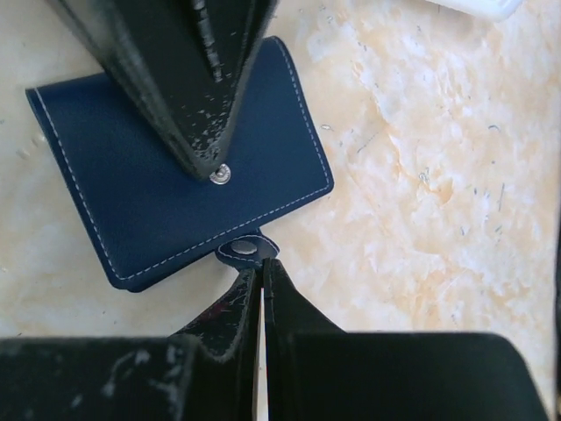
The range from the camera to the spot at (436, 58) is 26cm.
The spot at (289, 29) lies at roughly 19cm from the camera.
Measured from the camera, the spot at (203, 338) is 7cm away.
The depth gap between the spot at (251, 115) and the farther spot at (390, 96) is 7cm.
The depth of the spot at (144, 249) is 14cm.
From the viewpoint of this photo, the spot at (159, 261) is 14cm away.
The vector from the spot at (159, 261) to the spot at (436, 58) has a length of 23cm.
